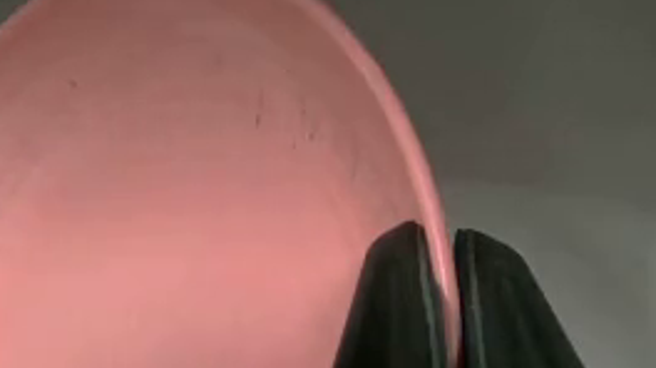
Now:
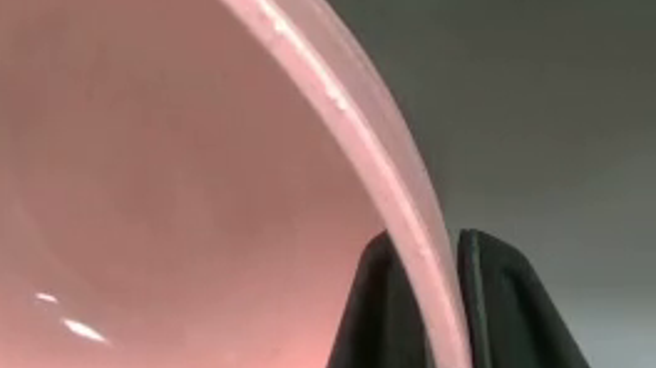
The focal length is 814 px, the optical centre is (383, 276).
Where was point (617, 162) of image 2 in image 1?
out of view
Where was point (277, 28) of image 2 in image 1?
moved
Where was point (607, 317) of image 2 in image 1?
out of view
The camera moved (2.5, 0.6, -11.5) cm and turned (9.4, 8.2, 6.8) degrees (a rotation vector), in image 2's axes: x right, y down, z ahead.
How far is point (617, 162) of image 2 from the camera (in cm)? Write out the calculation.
Match in image 1: out of view, so can't triangulate
Estimated depth ≈ 41.1 cm
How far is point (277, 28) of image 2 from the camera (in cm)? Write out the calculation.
Match in image 1: it moved, so can't triangulate
Estimated depth ≈ 7.3 cm
